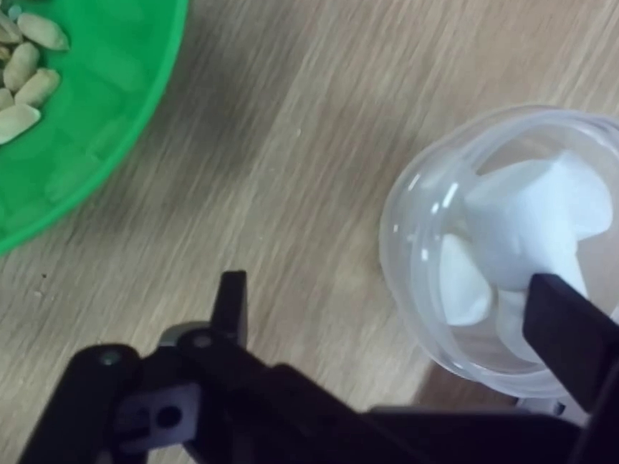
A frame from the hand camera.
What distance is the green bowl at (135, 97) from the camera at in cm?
12.7 cm
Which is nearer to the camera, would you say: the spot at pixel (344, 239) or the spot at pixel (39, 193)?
the spot at pixel (39, 193)
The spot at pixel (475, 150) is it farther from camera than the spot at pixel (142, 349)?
no
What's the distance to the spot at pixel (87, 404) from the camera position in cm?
9.3 cm
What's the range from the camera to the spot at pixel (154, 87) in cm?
12.0 cm
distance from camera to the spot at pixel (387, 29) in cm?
20.5 cm
